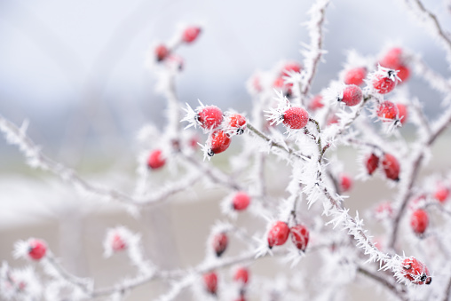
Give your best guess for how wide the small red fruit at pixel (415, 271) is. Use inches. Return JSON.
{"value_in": 0.4}

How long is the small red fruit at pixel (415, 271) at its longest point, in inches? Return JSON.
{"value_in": 0.6}

